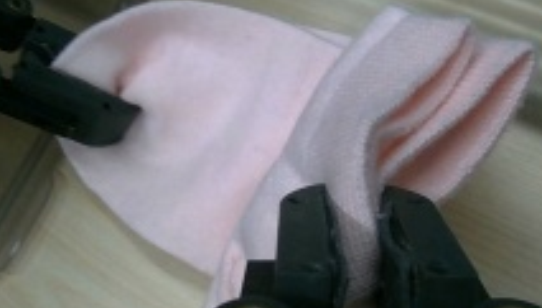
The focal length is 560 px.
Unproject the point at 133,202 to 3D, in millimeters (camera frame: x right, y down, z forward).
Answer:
(-45, 16, 184)

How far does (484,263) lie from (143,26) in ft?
0.410

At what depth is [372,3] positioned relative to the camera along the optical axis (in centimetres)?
18.9

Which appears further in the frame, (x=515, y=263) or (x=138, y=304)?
(x=138, y=304)

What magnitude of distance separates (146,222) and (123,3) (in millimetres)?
101

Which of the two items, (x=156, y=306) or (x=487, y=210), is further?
(x=156, y=306)

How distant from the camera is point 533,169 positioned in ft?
0.491

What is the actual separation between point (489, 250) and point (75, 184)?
0.151m

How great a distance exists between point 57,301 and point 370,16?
0.149 meters

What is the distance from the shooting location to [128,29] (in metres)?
0.180

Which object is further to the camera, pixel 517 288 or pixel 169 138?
pixel 169 138

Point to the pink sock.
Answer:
[276, 123]

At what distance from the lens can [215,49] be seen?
174 millimetres

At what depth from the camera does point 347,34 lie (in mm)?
189

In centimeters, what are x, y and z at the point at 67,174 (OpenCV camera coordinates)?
(-7.8, 0.8, 21.8)

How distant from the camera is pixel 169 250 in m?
0.178

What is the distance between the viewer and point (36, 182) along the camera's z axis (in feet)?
0.728

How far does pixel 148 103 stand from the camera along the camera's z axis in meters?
0.188
